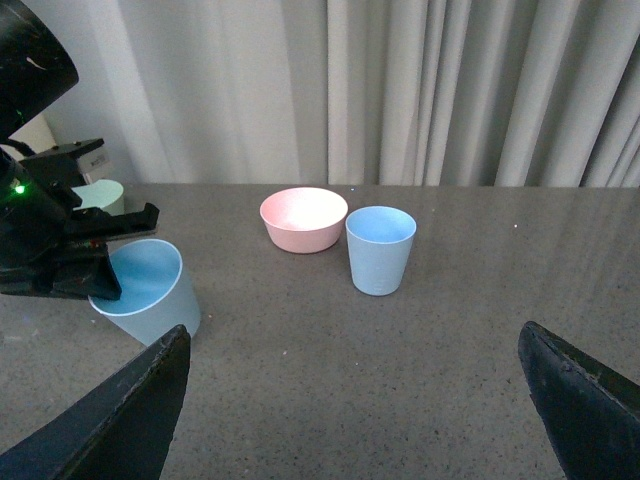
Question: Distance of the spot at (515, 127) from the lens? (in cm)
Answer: 65.0 cm.

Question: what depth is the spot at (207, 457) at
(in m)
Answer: 0.308 m.

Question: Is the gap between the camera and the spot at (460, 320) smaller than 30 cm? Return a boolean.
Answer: False

